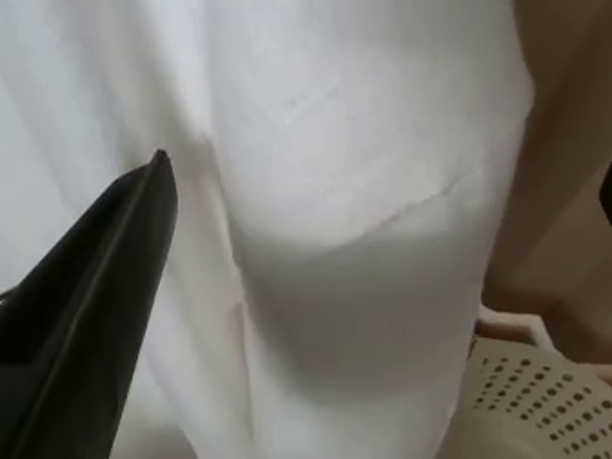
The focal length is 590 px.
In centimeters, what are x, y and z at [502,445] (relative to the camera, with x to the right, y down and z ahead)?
(36.9, 40.5, 108.6)

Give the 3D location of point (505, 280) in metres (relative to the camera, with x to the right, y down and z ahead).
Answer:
(0.390, 0.099, 1.118)

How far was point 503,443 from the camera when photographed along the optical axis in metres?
1.085

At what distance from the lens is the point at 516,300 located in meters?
1.146

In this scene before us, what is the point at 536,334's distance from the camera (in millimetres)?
1201

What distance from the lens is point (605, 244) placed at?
0.878 metres

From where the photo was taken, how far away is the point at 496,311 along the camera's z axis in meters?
1.212

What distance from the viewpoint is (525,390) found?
0.985 metres

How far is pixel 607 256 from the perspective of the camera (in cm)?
89.8

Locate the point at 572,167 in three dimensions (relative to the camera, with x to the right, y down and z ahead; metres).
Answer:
(0.385, -0.088, 0.814)

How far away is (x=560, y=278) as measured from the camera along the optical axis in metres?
1.016

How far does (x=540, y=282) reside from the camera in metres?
1.062
